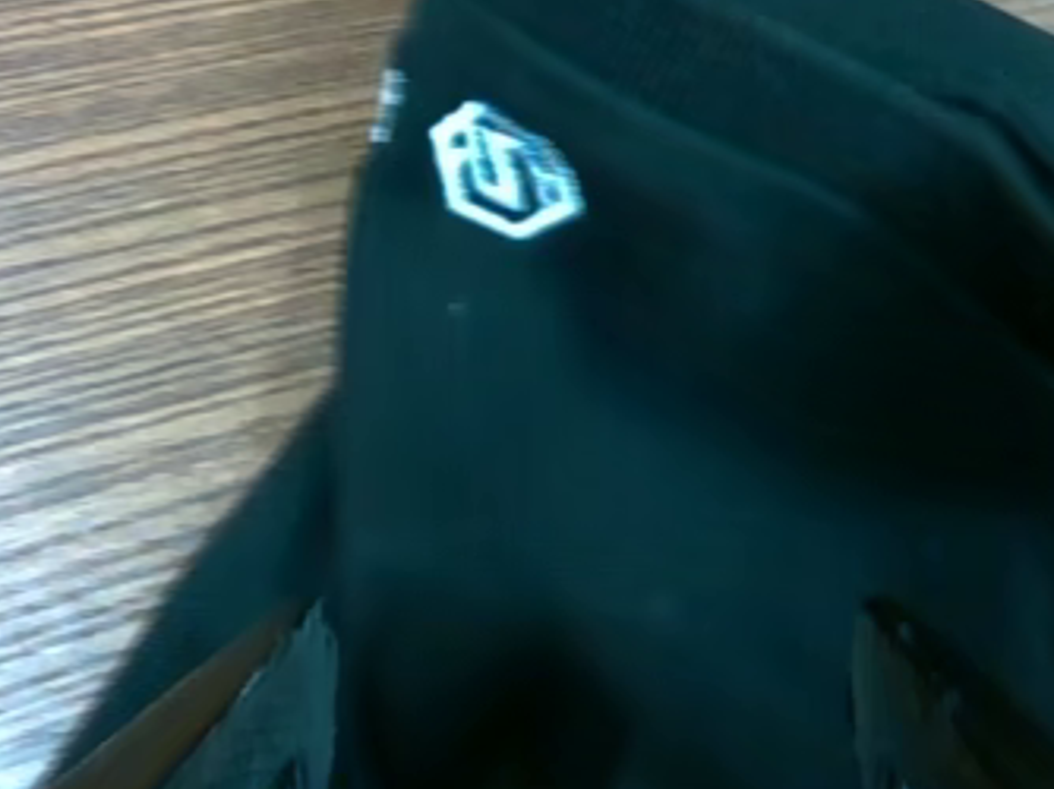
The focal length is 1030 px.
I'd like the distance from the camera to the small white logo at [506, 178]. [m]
That's 0.139 m.
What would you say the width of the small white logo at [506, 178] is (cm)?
That'd be about 1.5 cm.
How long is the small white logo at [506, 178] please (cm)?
I'd say 2.2 cm.
